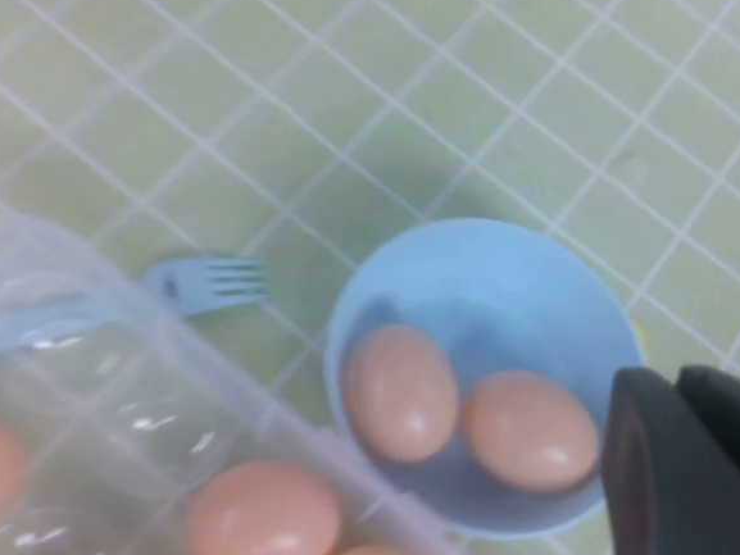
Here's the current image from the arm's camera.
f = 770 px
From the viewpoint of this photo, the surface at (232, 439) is 30 cm away.
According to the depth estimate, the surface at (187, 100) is 38 cm from the camera.
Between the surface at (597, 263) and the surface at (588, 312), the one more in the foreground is the surface at (588, 312).
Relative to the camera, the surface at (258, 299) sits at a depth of 34 cm.
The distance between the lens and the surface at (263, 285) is 34 cm.
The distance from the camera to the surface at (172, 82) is 38 cm.
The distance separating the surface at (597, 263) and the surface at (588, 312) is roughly 6 cm.
